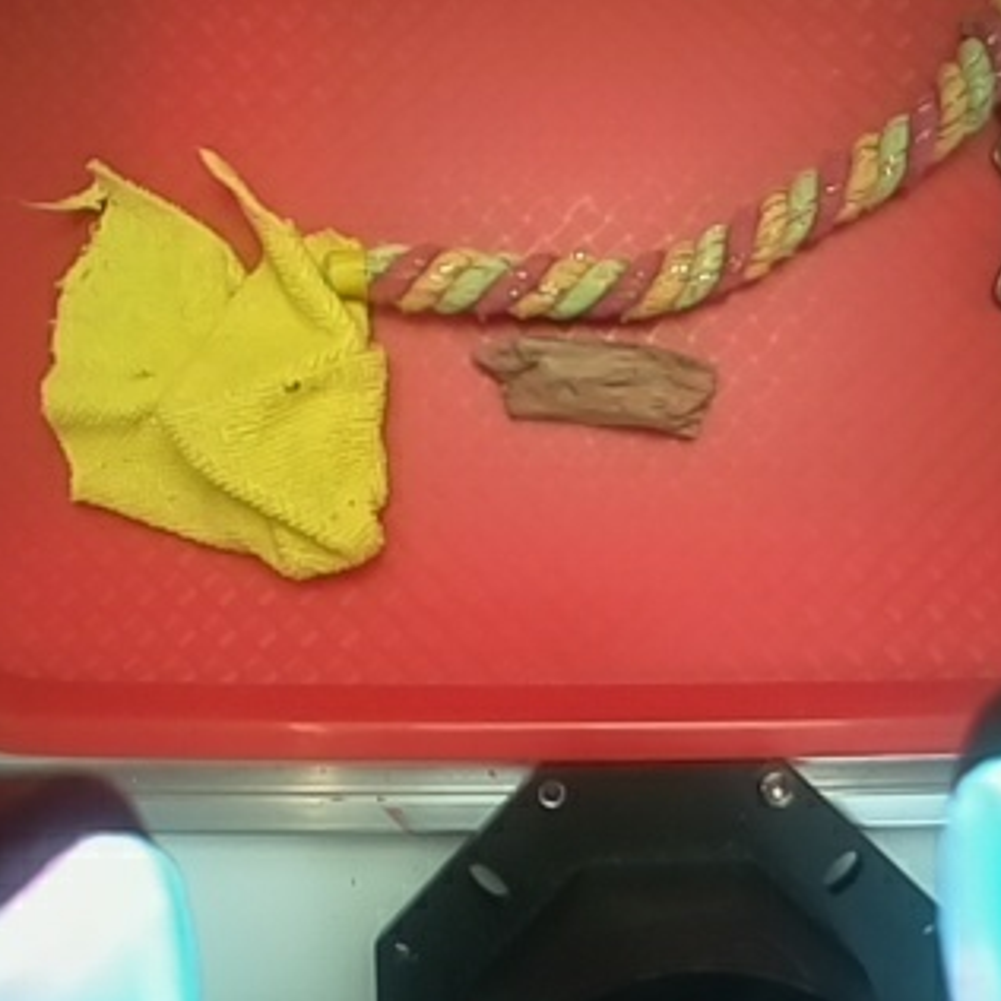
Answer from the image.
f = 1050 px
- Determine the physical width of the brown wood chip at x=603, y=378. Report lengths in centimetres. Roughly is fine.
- 2 centimetres
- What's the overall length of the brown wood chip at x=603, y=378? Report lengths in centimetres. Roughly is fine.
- 7 centimetres
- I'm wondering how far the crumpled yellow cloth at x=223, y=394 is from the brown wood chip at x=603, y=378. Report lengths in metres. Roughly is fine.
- 0.10 metres
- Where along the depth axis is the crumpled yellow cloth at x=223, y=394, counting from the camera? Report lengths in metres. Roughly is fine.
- 0.28 metres
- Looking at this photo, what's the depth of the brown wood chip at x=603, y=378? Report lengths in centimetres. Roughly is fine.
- 29 centimetres
